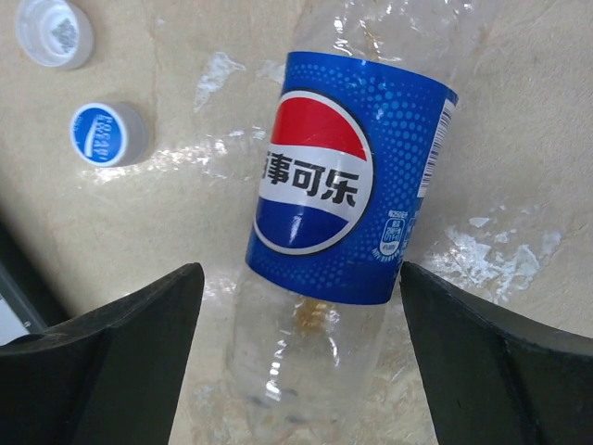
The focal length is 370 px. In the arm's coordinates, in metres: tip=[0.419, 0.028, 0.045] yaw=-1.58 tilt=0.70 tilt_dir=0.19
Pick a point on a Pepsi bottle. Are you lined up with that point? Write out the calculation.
Pepsi bottle: pixel (375, 67)
Going straight down, the gripper lands at: (300, 272)
Gap right in the image ~ 0.027 m
Gap up in the image ~ 0.072 m
Image right, in the arm's axes = (cos(yaw), sin(yaw)) = (cos(-1.58), sin(-1.58)) = (-0.009, -1.000)
Image up, in the arm's axes = (-sin(yaw), cos(yaw)) = (1.000, -0.009)
Move = gap right * image right + gap up * image up = 0.027 * (-0.009, -1.000) + 0.072 * (1.000, -0.009) = (0.072, -0.028) m
Target = tip + move = (0.419, 0.028) + (0.072, -0.028) = (0.491, 0.000) m
Length of the move = sqrt(0.072**2 + (-0.028)**2) = 0.077 m
Lined up (within 0.02 m)? 0.077 >= 0.02, so no
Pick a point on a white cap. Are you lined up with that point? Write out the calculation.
White cap: pixel (107, 132)
Going straight down, the gripper lands at: (300, 272)
Gap right in the image ~ -0.091 m
Gap up in the image ~ 0.058 m
Image right, in the arm's axes = (cos(yaw), sin(yaw)) = (cos(-1.58), sin(-1.58)) = (-0.009, -1.000)
Image up, in the arm's axes = (-sin(yaw), cos(yaw)) = (1.000, -0.009)
Move = gap right * image right + gap up * image up = -0.091 * (-0.009, -1.000) + 0.058 * (1.000, -0.009) = (0.059, 0.090) m
Target = tip + move = (0.419, 0.028) + (0.059, 0.090) = (0.478, 0.118) m
Length of the move = sqrt(0.059**2 + 0.090**2) = 0.108 m
Lined up (within 0.02 m)? 0.108 >= 0.02, so no
